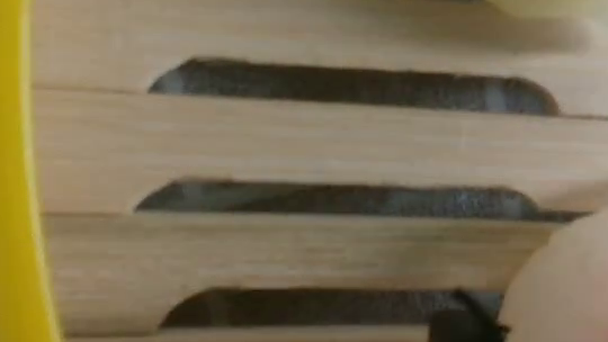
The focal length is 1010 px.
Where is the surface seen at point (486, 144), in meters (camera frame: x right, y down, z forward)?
(0.024, -0.003, 0.132)

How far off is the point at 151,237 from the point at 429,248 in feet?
0.119

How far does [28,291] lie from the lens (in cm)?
8.5

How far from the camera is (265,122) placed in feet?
0.402

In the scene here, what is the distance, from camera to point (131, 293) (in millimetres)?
120

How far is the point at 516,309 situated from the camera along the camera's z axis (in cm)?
13.2

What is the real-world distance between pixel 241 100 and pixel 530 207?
4.2 centimetres

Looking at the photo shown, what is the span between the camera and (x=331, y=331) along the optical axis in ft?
0.425

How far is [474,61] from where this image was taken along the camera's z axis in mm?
130

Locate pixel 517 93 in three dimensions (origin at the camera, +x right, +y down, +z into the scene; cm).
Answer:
(2.8, -1.0, 13.6)

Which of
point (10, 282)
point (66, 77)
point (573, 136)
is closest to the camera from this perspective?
point (10, 282)

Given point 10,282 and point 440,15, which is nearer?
point 10,282

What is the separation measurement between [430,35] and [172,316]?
48 millimetres

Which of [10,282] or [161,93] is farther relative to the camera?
[161,93]

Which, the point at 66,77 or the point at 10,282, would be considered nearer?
the point at 10,282

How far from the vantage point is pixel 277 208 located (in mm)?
125

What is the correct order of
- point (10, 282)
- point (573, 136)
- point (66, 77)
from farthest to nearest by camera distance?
point (573, 136), point (66, 77), point (10, 282)

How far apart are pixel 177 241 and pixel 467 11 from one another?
4.7cm

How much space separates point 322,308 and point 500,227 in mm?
26

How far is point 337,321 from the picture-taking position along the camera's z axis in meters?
0.130

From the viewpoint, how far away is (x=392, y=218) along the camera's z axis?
130mm

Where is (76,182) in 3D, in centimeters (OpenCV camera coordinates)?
(-2.6, 0.1, 11.6)
